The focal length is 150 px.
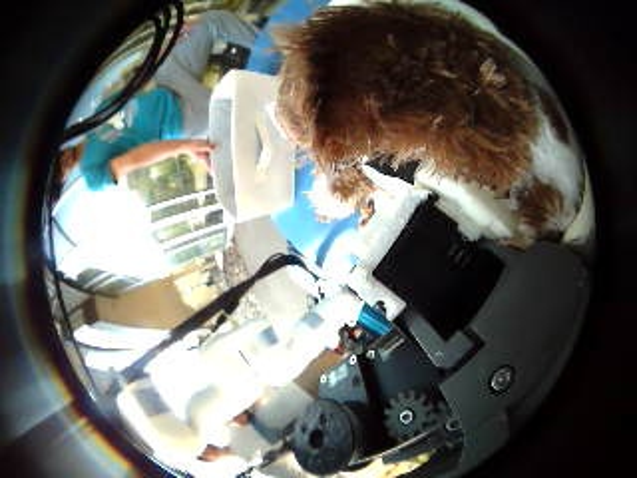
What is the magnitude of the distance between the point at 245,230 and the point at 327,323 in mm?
3327

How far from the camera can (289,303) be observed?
2837 millimetres

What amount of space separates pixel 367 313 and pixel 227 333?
1.295 ft

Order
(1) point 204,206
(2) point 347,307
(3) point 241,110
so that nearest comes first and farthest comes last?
(3) point 241,110
(2) point 347,307
(1) point 204,206

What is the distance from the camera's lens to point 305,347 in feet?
1.026

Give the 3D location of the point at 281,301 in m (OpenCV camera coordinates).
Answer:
(-0.798, 1.459, 3.113)

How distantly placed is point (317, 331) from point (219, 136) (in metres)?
0.601

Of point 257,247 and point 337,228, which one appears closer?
point 337,228

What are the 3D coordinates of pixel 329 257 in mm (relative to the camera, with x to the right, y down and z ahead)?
(29, 60, 394)

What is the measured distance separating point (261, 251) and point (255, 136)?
114.56 inches

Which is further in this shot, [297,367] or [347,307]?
[347,307]

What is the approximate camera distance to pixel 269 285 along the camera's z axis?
330.2 centimetres

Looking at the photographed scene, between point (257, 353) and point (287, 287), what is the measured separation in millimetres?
2472

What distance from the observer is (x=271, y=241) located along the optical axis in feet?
8.028

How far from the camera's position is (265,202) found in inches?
13.40

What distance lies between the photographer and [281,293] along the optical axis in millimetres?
2928

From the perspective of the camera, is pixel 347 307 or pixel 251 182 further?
pixel 347 307

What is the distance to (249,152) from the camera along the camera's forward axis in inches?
9.86

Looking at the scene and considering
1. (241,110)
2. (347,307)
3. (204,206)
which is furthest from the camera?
(204,206)

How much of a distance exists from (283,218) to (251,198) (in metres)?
0.178

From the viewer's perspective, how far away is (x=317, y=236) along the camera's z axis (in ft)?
1.304

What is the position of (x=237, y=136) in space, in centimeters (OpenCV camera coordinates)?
(-14.0, -17.1, 21.6)

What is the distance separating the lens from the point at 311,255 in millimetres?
446
